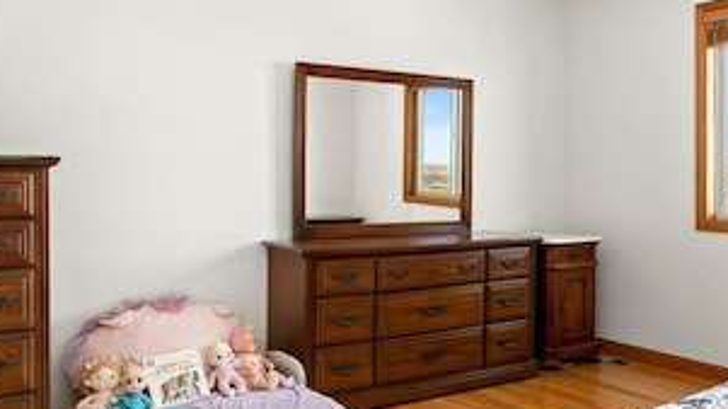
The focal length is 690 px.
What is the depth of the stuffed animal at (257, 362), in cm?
319.2
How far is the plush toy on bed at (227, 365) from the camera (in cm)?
311.3
